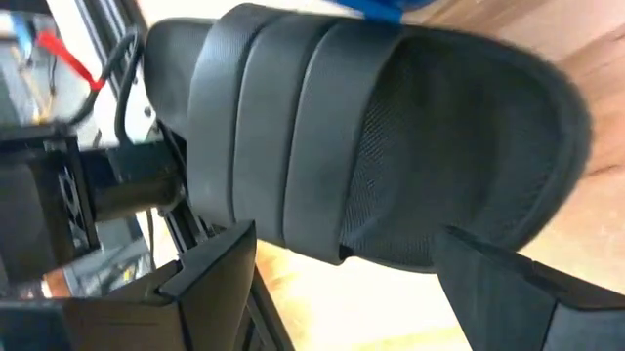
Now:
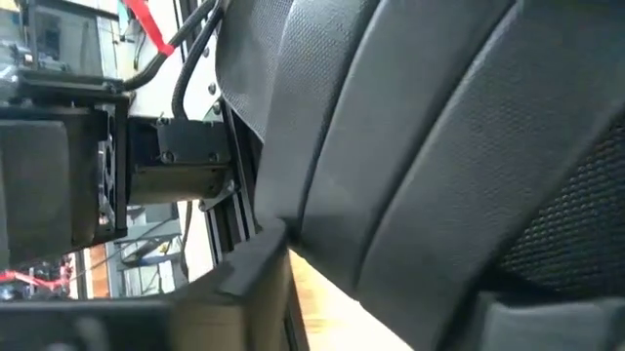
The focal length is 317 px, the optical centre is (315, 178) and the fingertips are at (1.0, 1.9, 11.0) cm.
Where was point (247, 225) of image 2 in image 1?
[205, 224]
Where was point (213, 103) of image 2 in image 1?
[151, 125]
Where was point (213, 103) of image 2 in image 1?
[151, 125]
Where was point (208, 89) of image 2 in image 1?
[144, 112]
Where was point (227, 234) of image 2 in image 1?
[189, 235]
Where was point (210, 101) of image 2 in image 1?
[148, 124]
